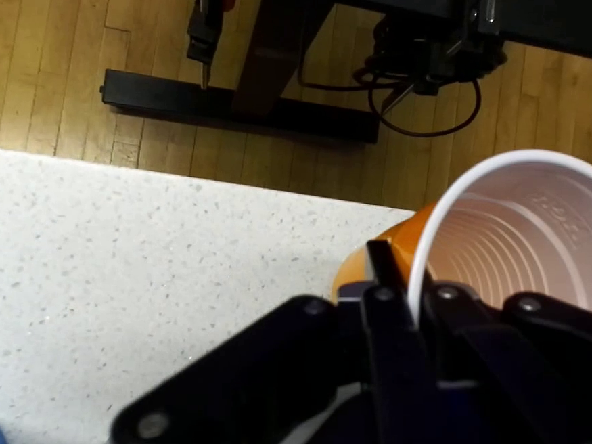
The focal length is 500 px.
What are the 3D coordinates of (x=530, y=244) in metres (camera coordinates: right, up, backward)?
(0.093, -0.009, -0.196)

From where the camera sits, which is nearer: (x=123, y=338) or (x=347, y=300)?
(x=347, y=300)

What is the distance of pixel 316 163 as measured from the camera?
3.804 feet

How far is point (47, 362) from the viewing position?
276 mm

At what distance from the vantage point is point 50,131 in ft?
3.587

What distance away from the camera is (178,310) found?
11.52 inches

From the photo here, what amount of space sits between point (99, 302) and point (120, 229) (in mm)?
43

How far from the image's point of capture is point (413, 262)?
0.455ft

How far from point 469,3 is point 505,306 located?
307 millimetres

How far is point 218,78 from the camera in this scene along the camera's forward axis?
3.618ft

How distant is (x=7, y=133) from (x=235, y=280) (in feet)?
3.285

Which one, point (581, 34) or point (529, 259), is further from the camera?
point (581, 34)

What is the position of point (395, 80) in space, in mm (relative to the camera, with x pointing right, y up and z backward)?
(110, 158, -552)

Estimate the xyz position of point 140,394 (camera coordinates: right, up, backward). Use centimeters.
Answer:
(-9.0, -9.9, -28.6)

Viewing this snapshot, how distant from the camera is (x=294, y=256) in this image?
30.9 centimetres

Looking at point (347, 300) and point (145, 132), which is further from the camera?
point (145, 132)

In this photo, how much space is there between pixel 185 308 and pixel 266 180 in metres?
0.871

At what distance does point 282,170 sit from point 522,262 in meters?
0.973

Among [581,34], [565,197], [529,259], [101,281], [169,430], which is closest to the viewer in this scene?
[169,430]

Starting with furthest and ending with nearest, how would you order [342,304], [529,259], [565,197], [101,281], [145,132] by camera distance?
[145,132], [101,281], [529,259], [565,197], [342,304]

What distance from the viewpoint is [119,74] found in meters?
1.052

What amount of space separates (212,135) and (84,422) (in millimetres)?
922

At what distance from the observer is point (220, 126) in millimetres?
1127
